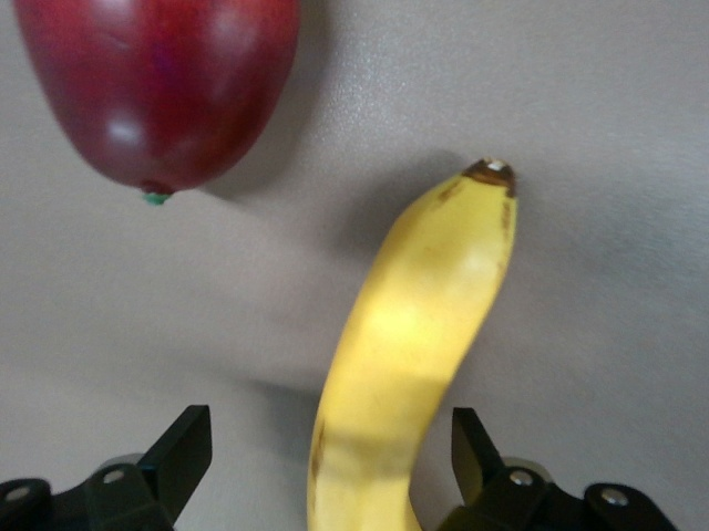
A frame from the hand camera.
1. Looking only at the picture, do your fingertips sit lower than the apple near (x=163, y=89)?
Yes.
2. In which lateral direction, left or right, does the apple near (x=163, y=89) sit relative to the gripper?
Pretty sure it's left.
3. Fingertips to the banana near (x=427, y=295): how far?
The banana near (x=427, y=295) is 3.1 inches away.
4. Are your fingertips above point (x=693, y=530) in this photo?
Yes.
